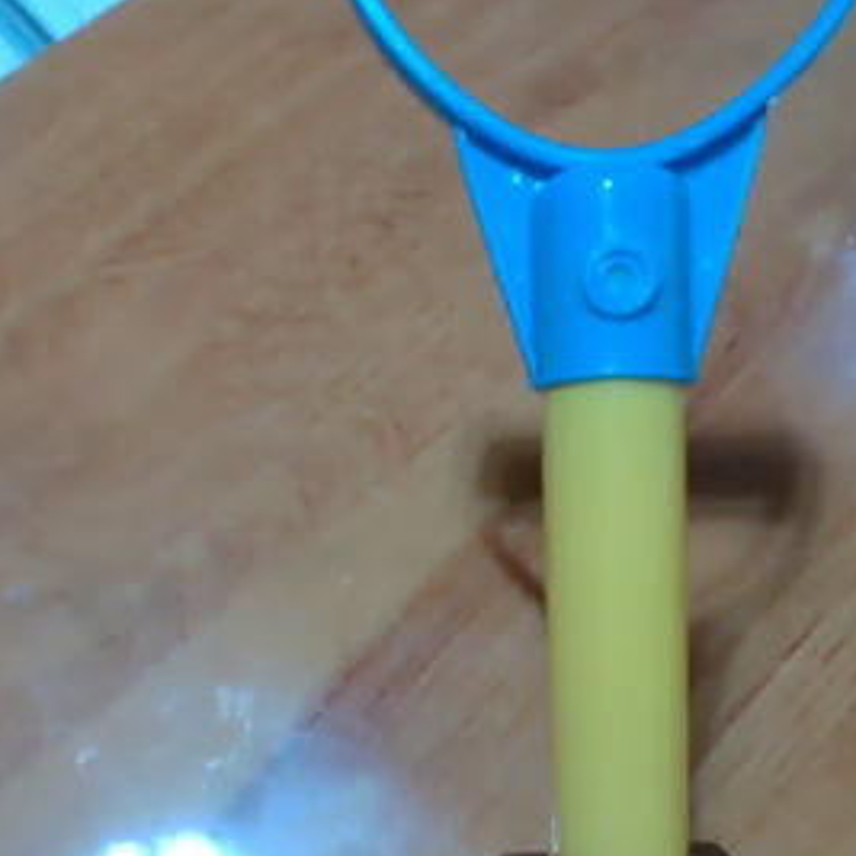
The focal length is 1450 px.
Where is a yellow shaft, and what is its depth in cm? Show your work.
Pixel: (617, 421)
Endpoints: (552, 680), (683, 678)
Span in pixels = √((683 − 552)² + (680 − 678)²) = 131 px
Real span ≈ 1.5 cm
Distance from the camera = focal length × real span / span in pixels = 1450 × 1.5 / 131 = 16.6 cm
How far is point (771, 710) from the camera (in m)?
0.34
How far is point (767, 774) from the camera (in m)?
0.34
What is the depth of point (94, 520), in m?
0.36
